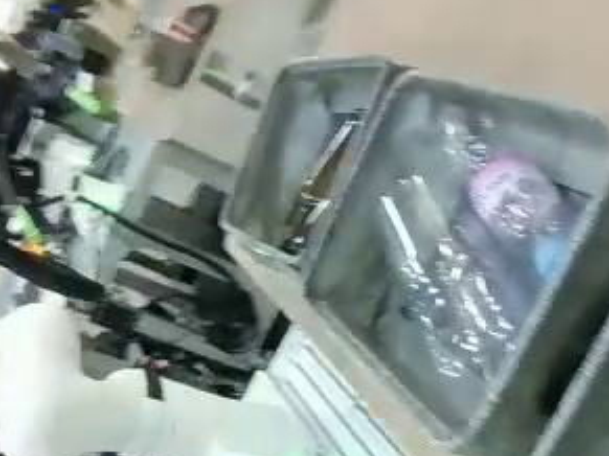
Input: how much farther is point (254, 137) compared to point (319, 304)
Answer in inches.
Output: Point (254, 137) sits 12.1 inches further back.
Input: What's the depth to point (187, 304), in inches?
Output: That's 102.1 inches.
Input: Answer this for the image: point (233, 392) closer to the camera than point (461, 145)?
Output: No.
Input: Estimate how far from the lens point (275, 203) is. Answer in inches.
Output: Roughly 38.0 inches from the viewpoint.
